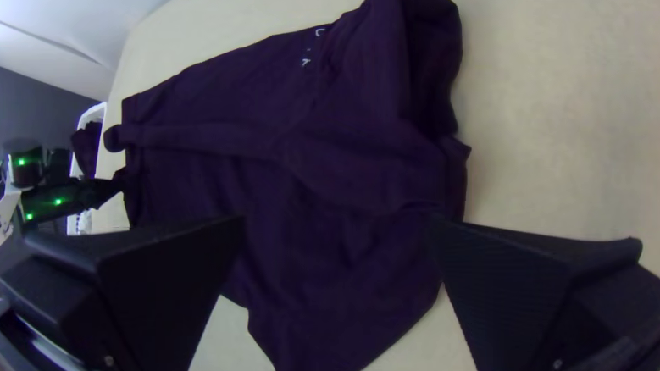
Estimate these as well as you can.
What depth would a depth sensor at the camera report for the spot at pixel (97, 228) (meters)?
About 0.572 m

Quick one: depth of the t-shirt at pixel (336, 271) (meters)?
About 0.250 m

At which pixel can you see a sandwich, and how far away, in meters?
No sandwich in view

